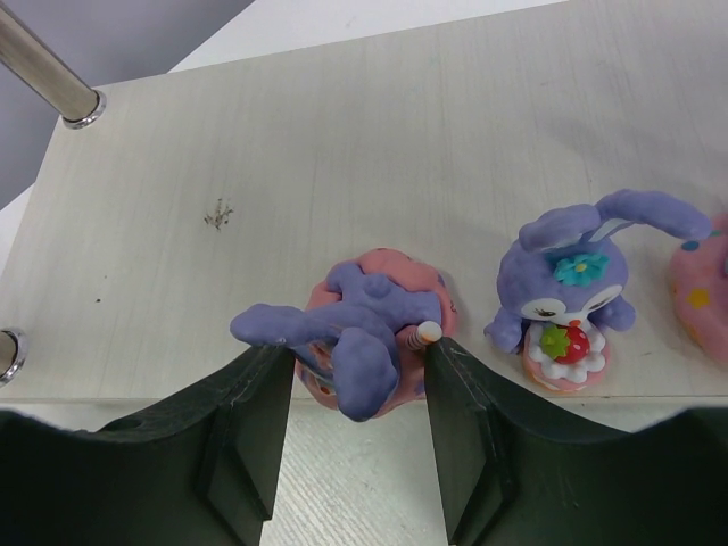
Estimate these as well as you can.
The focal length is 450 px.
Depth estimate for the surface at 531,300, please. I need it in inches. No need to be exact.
5 in.
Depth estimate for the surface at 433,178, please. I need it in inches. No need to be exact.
8 in.
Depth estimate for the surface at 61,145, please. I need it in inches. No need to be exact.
11 in.
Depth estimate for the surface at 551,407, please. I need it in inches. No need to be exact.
3 in.
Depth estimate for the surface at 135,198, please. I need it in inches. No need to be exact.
10 in.
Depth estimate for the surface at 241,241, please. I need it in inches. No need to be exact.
9 in.
